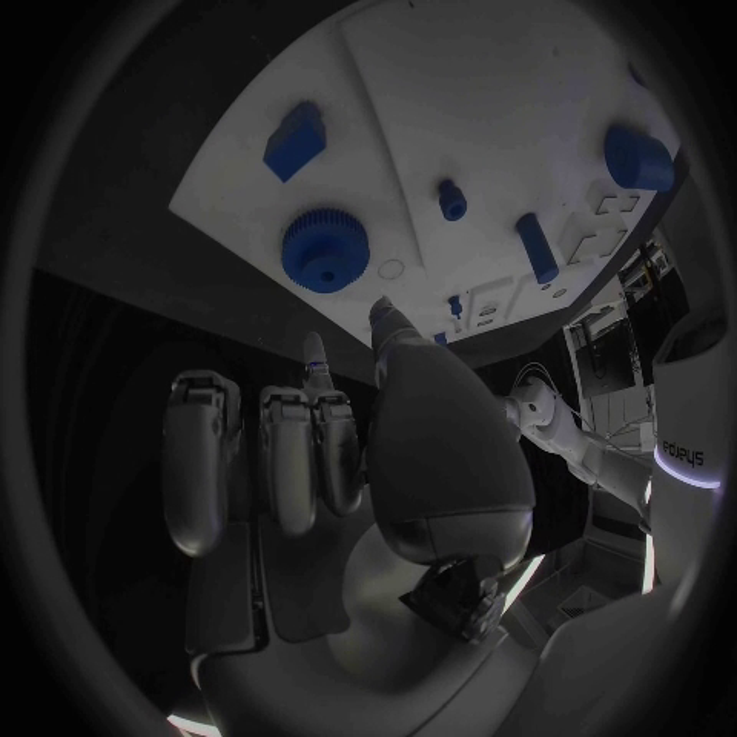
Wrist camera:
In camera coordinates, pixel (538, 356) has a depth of 1.045m.
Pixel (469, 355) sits 0.488m from the camera.
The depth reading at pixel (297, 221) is 0.108m.
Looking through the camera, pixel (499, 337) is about 0.392m away.
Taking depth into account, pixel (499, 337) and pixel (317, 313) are 0.387m apart.
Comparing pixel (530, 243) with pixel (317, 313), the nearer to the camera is pixel (530, 243).
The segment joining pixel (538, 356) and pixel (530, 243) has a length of 1.382m.
